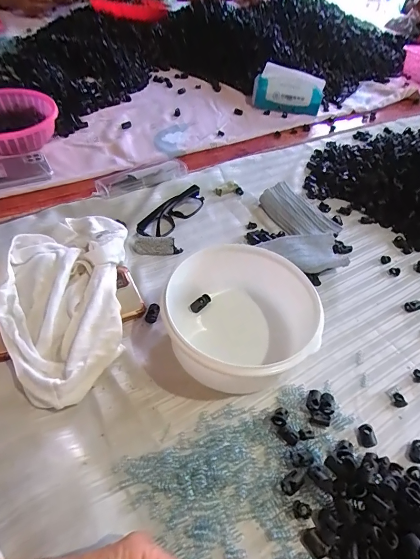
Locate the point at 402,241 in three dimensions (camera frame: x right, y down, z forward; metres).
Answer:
(0.304, -0.060, 0.556)

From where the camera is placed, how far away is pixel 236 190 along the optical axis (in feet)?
2.061

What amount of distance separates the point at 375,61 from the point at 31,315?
1.222 m

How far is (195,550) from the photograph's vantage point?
0.920 feet

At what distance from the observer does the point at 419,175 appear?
58.2cm

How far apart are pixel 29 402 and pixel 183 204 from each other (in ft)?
1.208

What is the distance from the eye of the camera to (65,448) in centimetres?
32.0

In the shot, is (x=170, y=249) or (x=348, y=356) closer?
(x=348, y=356)

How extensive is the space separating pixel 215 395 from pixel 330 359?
14.1 centimetres

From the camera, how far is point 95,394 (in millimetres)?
360

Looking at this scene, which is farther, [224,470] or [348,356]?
[348,356]

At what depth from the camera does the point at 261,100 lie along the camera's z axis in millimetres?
874

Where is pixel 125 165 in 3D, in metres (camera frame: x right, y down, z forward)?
(-0.169, -0.228, 0.703)

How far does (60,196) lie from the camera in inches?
25.60

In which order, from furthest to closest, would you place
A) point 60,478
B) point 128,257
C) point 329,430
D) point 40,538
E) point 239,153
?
point 239,153 → point 128,257 → point 329,430 → point 60,478 → point 40,538

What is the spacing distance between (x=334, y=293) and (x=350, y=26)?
1063 millimetres

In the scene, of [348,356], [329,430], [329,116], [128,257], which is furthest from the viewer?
[329,116]

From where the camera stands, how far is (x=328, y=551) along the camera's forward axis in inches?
11.10

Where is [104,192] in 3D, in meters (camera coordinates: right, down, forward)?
(-0.179, -0.147, 0.595)

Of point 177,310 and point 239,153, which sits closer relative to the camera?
point 177,310

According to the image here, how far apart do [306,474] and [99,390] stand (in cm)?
21.5

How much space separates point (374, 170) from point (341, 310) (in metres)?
0.305

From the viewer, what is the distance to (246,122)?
855 mm
